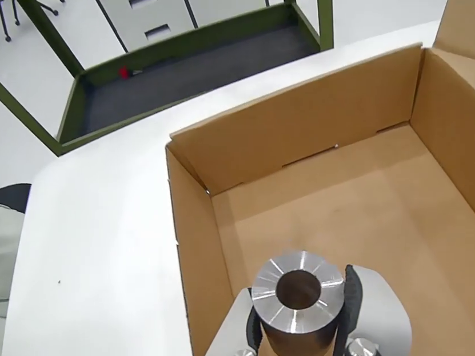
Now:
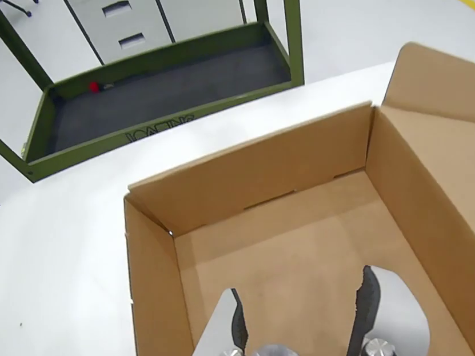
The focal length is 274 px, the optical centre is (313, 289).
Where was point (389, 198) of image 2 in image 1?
[438, 148]
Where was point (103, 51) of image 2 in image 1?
[130, 44]
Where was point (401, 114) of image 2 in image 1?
[452, 55]
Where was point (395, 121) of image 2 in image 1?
[448, 60]
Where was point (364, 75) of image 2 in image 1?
[403, 35]
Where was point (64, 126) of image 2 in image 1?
[95, 111]
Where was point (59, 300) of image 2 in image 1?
[97, 260]
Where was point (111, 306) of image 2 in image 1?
[149, 264]
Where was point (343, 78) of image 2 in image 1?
[380, 39]
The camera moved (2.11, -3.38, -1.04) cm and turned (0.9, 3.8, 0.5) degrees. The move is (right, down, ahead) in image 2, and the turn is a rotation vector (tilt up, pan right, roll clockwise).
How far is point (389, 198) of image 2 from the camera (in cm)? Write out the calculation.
Match in image 1: (438, 148)
Lens distortion: small
With the camera's turn undone = (438, 148) rotated by (-0.9, -3.8, -0.5) degrees = (415, 156)
Shift in y = 156 - 198 = -42 px
Pixels from centre = 156 - 289 = -133 px
Depth = (focal length * move down - pixels from centre * move ahead) / shift = (274 * (-3.38) - (-133) * (-1.04)) / (-42) = (-926.12 - 138.32) / (-42) = -1064.44 / (-42) = 25.3 cm
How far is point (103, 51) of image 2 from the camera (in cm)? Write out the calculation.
Match in image 1: (130, 44)
Lens distortion: too large to triangulate
Depth: about 116.9 cm
